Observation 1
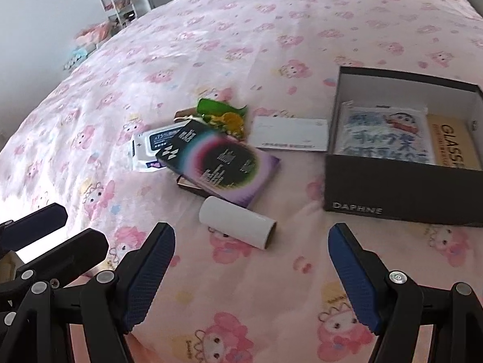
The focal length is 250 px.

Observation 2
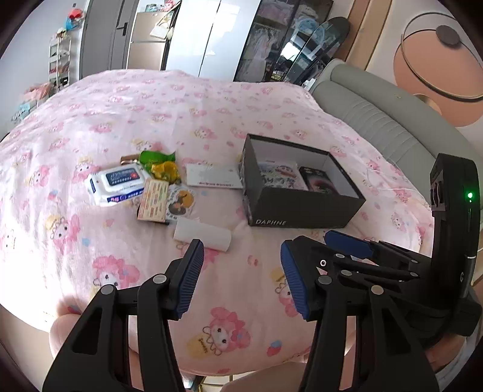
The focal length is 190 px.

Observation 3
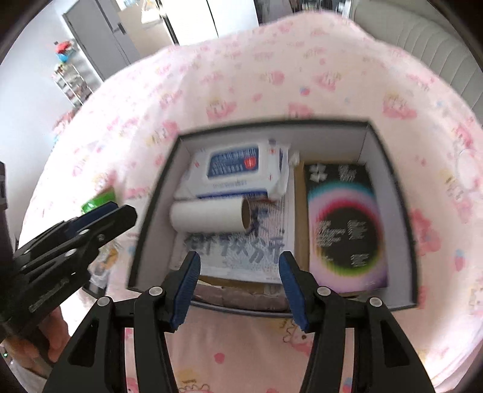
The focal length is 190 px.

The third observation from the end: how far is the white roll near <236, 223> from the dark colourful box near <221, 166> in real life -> I'd say 102 millimetres.
